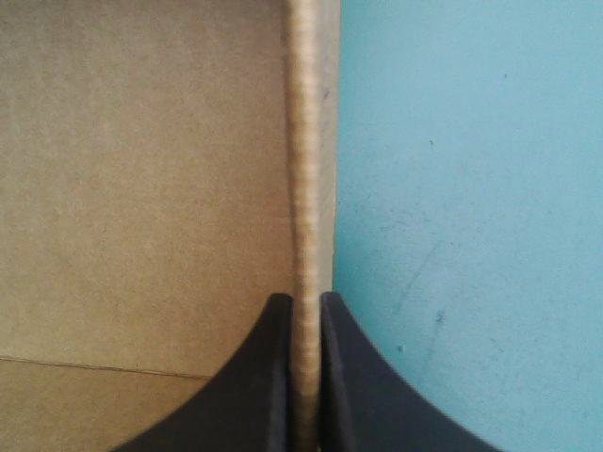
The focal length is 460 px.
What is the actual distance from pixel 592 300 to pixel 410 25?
0.272 m

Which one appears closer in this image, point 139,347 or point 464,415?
point 139,347

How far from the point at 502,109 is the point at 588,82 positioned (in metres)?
0.071

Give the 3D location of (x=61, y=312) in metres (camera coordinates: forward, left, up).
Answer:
(0.190, 0.097, -0.044)

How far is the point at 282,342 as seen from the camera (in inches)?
3.64

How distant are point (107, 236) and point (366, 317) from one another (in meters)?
0.233

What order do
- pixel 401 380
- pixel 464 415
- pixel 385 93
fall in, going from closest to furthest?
1. pixel 401 380
2. pixel 464 415
3. pixel 385 93

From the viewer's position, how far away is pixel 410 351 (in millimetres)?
351

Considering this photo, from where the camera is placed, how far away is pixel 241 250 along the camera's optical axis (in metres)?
0.179

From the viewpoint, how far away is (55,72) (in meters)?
0.172

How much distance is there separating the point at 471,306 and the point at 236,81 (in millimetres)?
269

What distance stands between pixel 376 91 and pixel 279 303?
1.105ft

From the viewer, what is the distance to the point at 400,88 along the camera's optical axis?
0.412 meters

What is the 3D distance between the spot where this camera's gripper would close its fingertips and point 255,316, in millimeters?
63

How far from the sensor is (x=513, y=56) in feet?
1.320

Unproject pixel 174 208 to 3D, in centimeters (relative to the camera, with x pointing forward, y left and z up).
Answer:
(17.8, 4.8, -0.2)

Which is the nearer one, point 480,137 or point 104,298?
point 104,298

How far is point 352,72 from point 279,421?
0.390m

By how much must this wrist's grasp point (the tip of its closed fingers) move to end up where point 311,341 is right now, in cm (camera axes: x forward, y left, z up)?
(-2.8, -0.1, 0.5)

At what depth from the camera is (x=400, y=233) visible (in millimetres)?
377

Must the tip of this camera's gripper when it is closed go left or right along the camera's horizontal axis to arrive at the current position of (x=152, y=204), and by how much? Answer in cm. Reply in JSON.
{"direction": "left", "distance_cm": 5.8}

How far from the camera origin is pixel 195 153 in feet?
0.571

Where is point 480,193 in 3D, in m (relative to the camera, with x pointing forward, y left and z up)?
(0.376, -0.145, 0.009)

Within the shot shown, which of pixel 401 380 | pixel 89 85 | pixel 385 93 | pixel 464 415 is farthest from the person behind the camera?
pixel 385 93

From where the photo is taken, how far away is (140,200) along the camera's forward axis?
179 mm

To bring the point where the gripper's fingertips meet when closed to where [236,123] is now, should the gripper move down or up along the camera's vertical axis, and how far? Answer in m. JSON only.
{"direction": "up", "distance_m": 0.062}

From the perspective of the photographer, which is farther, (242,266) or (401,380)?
(242,266)
